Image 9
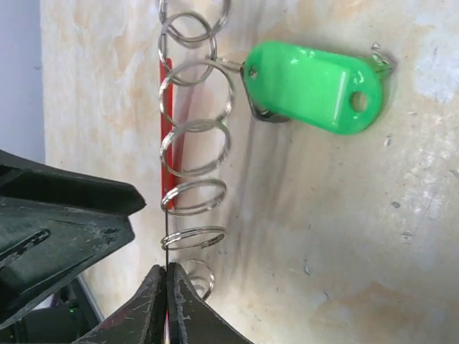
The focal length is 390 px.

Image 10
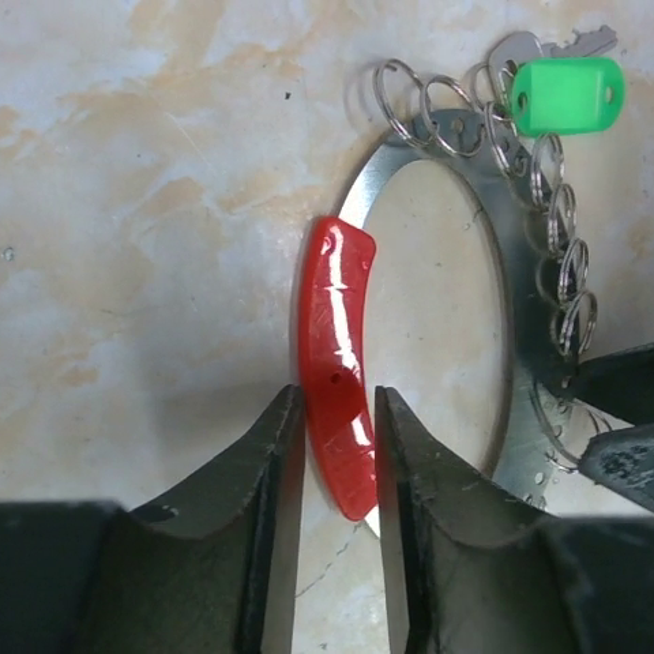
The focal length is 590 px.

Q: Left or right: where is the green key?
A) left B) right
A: B) right
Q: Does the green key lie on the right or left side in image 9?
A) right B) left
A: A) right
